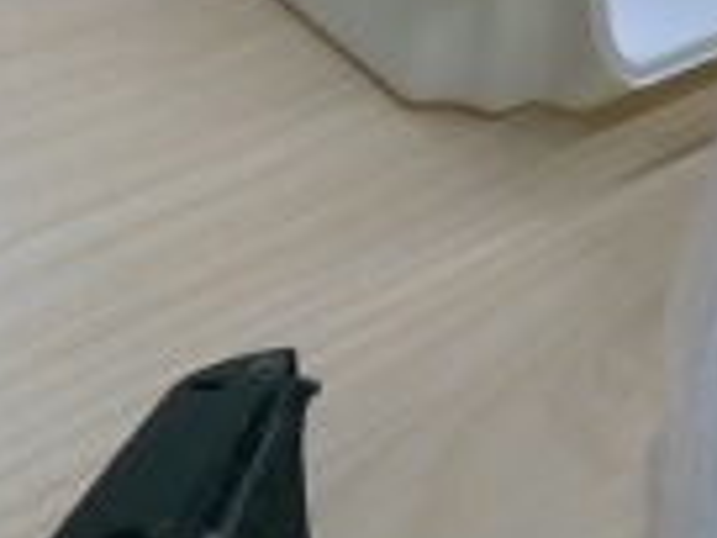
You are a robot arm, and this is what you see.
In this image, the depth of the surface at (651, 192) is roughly 11 inches.
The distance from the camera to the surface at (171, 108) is 12 inches.
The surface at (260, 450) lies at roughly 3 inches from the camera.
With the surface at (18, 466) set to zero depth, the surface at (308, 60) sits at 4 inches.
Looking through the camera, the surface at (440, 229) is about 10 inches away.
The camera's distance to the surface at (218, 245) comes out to 10 inches.
